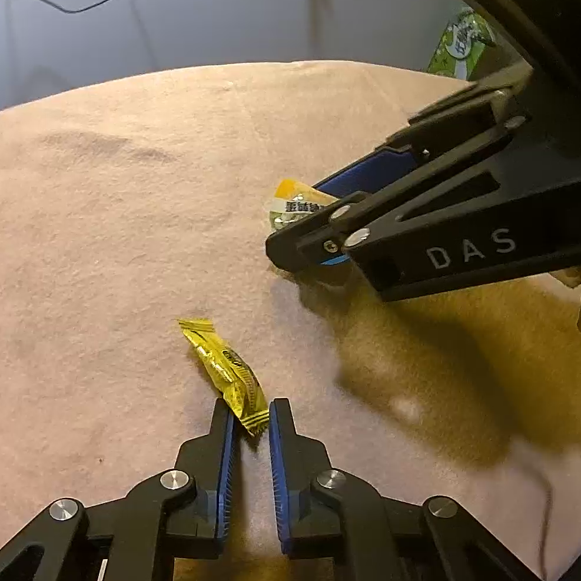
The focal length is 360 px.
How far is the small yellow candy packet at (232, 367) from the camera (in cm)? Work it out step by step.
Actual size ≈ 1.3 cm
Opposite edges: (212, 381), (243, 360)
Size in pixels = sqrt((243 - 212)^2 + (381 - 360)^2) = 37 px
Distance from the camera = focal length * actual size / size in pixels = 360 * 1.3 / 37 = 12.6 cm
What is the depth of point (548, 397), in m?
0.143
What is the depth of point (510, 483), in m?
0.121
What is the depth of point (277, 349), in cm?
14.0
